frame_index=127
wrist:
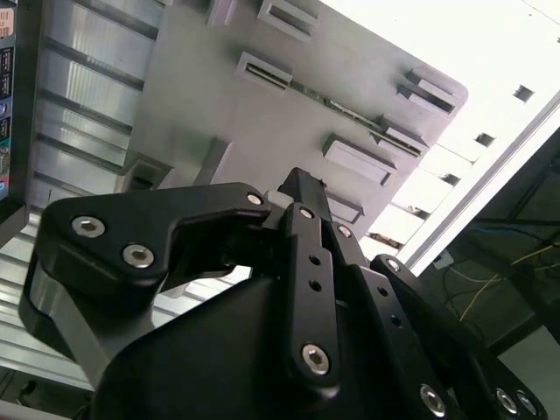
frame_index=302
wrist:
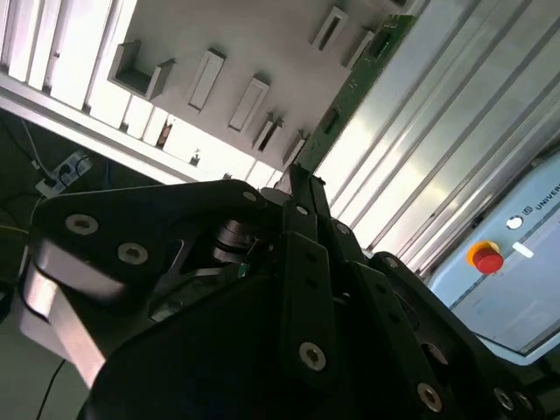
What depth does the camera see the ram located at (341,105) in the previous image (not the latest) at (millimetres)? 256
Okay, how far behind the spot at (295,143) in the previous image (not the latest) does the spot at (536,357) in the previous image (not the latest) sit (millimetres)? 1278
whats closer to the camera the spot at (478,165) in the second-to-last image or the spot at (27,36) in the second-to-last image spot at (27,36) in the second-to-last image
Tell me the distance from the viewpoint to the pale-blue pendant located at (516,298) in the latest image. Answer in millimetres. 438
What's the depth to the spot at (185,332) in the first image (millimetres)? 67
